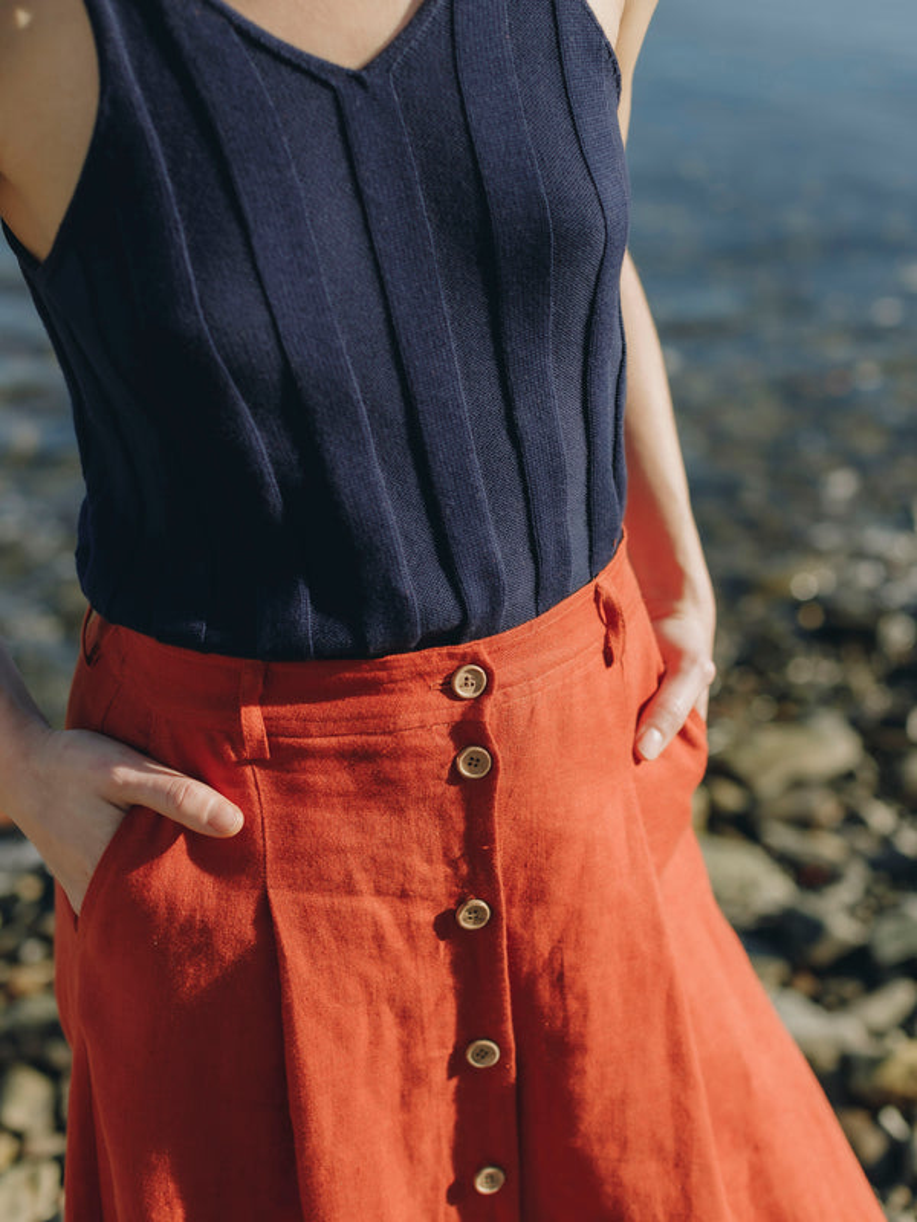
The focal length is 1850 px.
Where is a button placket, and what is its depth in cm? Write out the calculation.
Position in the image: (469, 923)
Edges: (469, 662), (488, 1193)
Size in the image = √((488 − 469)² + (1193 − 662)²) = 531 px
True size ≈ 28.8 cm
Distance from the camera = focal length × true size / size in the image = 1850 × 28.8 / 531 = 100.3 cm
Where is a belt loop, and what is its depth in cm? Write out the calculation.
Position in the image: (252, 709)
Edges: (249, 659), (254, 759)
Size in the image = √((254 − 249)² + (759 − 659)²) = 100 px
True size ≈ 5.3 cm
Distance from the camera = focal length × true size / size in the image = 1850 × 5.3 / 100 = 98.0 cm
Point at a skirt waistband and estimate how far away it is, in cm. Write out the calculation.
Position in the image: (361, 675)
Edges: (90, 666), (609, 639)
Size in the image = √((609 − 90)² + (666 − 639)²) = 520 px
True size ≈ 27.6 cm
Distance from the camera = focal length × true size / size in the image = 1850 × 27.6 / 520 = 98.2 cm
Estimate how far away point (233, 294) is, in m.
0.900
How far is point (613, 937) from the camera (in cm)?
105.3
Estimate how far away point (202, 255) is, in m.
0.896
